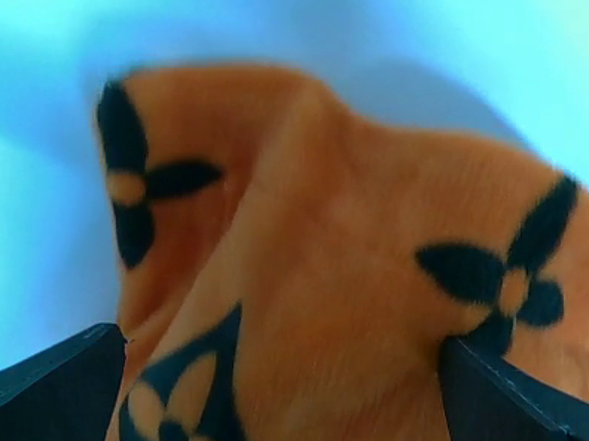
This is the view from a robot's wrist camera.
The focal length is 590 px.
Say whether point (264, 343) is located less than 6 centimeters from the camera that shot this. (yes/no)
no

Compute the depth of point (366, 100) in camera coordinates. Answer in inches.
7.0 inches, roughly.

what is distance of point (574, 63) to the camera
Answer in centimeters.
The depth is 19.5 centimeters.

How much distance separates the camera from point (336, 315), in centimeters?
Maybe 14.0 centimeters.

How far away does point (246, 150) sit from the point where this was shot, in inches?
6.1 inches, roughly.

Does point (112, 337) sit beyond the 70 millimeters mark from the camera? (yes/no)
yes

